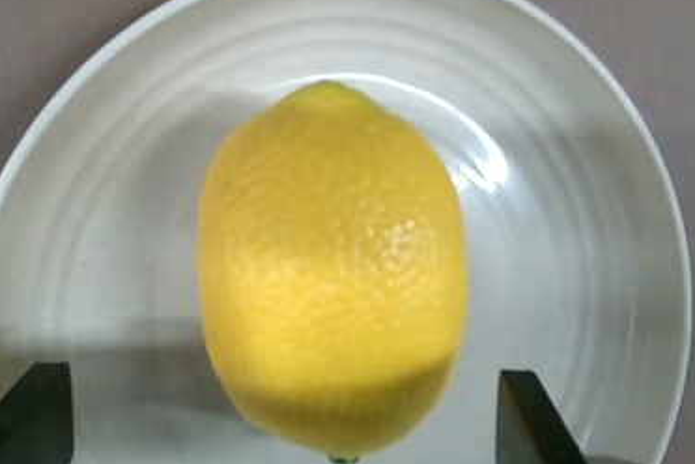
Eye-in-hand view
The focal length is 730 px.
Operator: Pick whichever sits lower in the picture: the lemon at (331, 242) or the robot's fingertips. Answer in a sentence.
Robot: In the picture, the robot's fingertips appear lower than the lemon at (331, 242).
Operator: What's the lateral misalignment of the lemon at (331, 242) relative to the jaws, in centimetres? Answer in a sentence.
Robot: Measured sideways from the fingers, the position of the lemon at (331, 242) is 1.0 cm to the right.
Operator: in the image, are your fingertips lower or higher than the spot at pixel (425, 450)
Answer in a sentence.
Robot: The fingertips are higher in the image.
